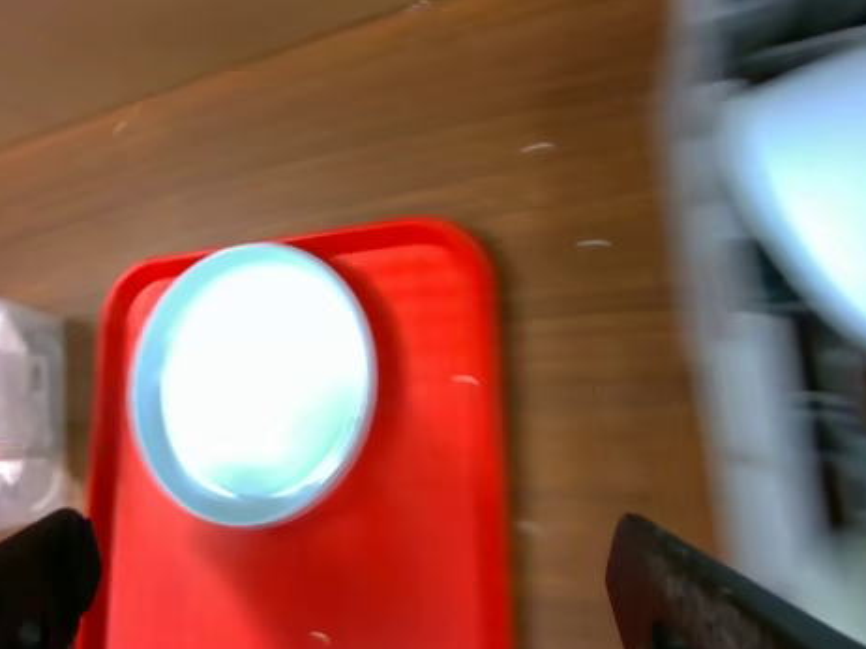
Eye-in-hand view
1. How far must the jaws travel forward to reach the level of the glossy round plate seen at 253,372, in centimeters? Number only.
29.1
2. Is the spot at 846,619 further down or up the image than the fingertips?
down
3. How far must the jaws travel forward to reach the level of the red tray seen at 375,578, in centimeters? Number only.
19.1
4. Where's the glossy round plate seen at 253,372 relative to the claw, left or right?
left
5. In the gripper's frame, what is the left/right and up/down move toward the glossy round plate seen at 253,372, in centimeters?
6.5 left / 13.6 down
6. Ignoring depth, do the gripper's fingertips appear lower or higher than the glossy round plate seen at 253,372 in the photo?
lower
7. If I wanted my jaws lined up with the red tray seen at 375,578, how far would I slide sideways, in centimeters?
1.6 right
